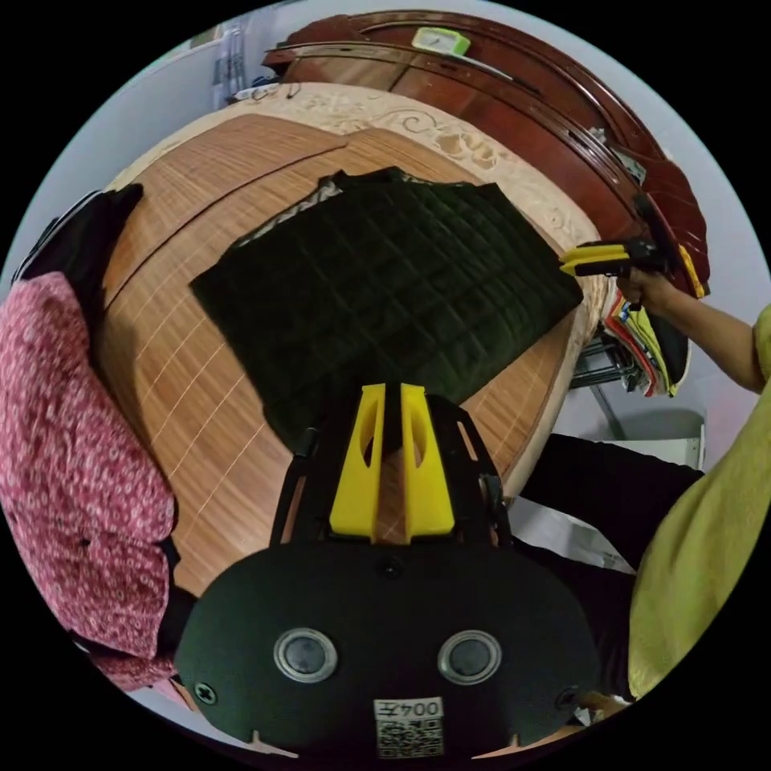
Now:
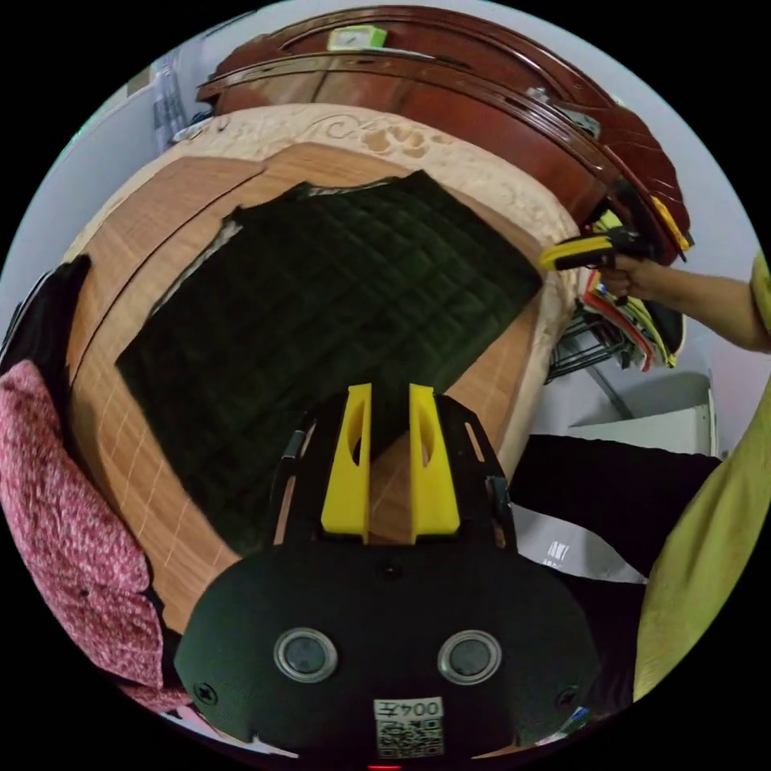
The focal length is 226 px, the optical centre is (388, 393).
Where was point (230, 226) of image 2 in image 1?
[330, 186]
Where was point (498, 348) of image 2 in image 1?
[541, 346]
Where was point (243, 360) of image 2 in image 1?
[346, 306]
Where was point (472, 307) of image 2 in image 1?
[529, 308]
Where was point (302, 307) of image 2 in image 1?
[403, 274]
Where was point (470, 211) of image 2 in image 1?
[531, 228]
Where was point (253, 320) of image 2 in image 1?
[357, 274]
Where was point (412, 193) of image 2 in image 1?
[487, 200]
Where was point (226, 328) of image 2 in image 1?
[328, 275]
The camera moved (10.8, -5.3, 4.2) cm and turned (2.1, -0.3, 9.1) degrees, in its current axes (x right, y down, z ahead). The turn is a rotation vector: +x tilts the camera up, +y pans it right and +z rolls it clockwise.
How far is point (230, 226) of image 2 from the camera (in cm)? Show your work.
Same point in image 1: (330, 186)
Lens distortion: too large to triangulate
Depth ≈ 26.8 cm
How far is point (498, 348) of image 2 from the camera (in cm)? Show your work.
Same point in image 1: (541, 346)
Lens distortion: too large to triangulate
Depth ≈ 34.6 cm
